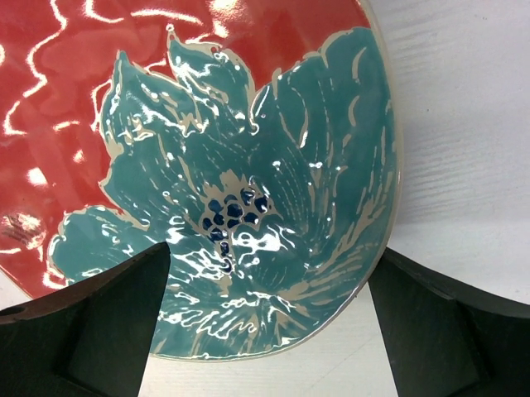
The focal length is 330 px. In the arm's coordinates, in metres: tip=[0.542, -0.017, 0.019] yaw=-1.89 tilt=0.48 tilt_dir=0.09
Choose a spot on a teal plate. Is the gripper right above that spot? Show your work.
Teal plate: at (267, 185)
Where the gripper would land: (265, 248)
Error right in the image ~ 0.001 m
Error up in the image ~ 0.031 m
Image right, in the arm's axes = (cos(yaw), sin(yaw)) = (cos(-1.89), sin(-1.89)) = (-0.314, -0.949)
Image up, in the arm's axes = (-sin(yaw), cos(yaw)) = (0.949, -0.314)
Move = error right * image right + error up * image up = 0.001 * (-0.314, -0.949) + 0.031 * (0.949, -0.314) = (0.029, -0.011) m
Goal = tip + move = (0.542, -0.017) + (0.029, -0.011) = (0.571, -0.028) m
Distance to move = sqrt(0.029**2 + (-0.011)**2) = 0.031 m
Lined up (within 0.02 m)? 0.031 >= 0.02, so no
